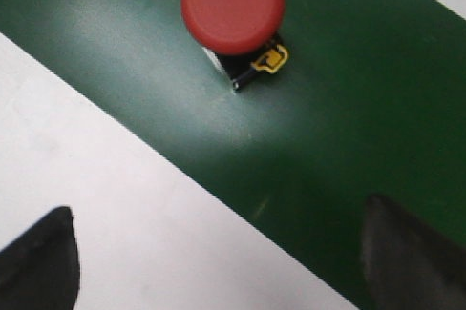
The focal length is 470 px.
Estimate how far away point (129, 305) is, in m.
0.31
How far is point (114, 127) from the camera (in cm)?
32.1
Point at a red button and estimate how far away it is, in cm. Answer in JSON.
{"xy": [233, 1], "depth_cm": 15.6}
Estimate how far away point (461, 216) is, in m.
0.23
